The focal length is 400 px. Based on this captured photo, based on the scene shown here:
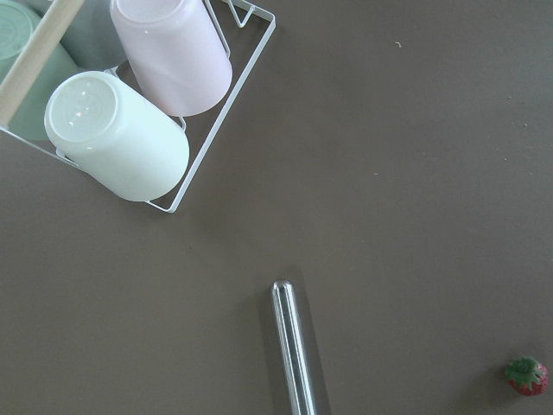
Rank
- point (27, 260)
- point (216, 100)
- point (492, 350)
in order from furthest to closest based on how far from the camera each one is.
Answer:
1. point (27, 260)
2. point (492, 350)
3. point (216, 100)

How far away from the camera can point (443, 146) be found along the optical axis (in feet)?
1.30

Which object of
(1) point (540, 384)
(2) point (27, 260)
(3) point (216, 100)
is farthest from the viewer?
(2) point (27, 260)

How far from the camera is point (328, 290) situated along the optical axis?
0.38 metres

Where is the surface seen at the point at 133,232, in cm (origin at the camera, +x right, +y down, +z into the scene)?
(-14.1, 2.2, 39.5)

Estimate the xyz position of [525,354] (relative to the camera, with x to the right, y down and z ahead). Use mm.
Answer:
(227, 133, 365)

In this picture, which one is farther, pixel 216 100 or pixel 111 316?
pixel 111 316

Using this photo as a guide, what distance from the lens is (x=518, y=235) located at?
14.97 inches

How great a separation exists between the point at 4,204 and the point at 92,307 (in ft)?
0.46

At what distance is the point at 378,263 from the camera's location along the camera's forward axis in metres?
0.38

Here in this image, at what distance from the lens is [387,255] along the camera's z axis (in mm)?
383

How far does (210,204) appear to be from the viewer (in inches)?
15.58

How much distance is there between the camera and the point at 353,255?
38.4cm

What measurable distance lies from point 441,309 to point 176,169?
269 millimetres

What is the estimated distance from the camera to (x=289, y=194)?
1.294 ft

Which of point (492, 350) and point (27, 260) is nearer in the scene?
point (492, 350)

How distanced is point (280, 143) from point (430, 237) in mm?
171

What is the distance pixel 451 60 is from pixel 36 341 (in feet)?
1.62

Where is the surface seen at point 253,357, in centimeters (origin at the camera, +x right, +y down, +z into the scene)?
(-2.2, 13.8, 37.5)

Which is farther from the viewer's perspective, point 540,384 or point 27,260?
point 27,260

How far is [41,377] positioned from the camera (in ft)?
1.24

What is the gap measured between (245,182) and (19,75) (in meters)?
0.21

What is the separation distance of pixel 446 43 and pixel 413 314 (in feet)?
0.90
